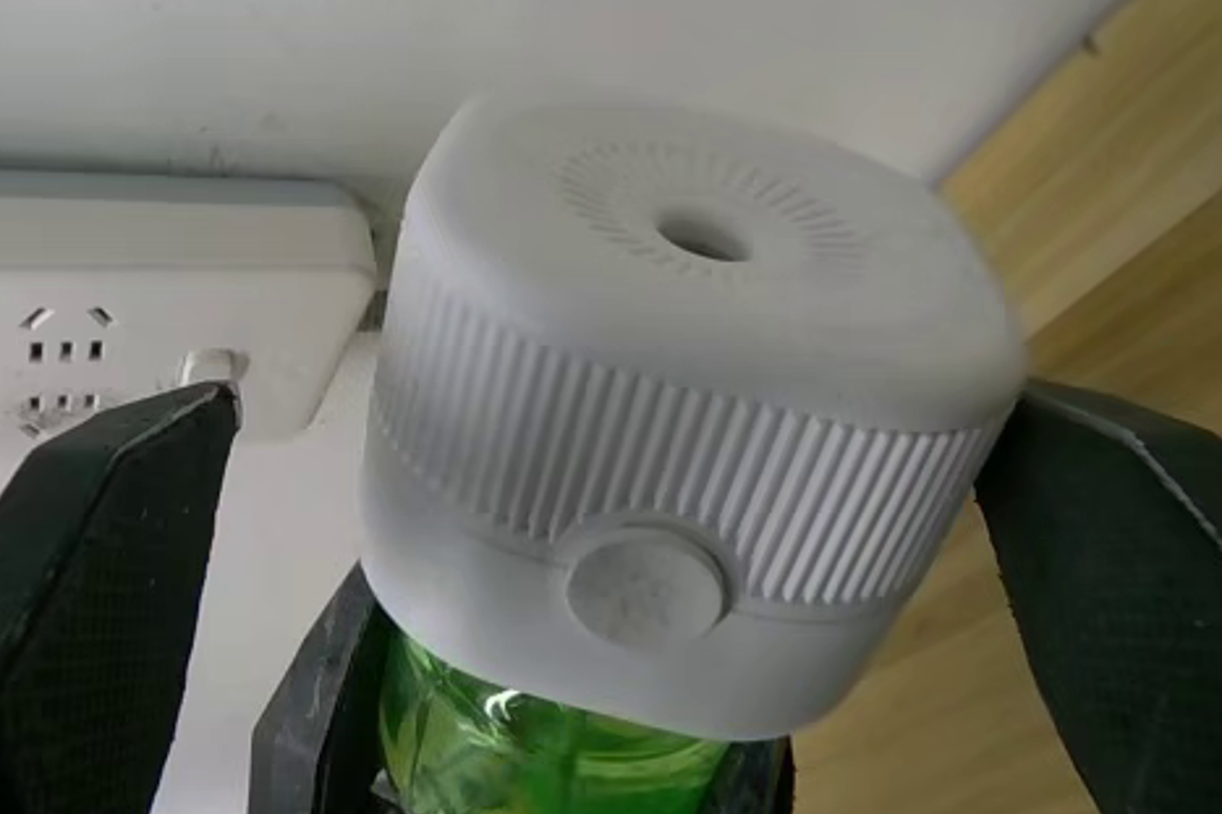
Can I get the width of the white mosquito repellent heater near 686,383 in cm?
5
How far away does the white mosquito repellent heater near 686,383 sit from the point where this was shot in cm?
8
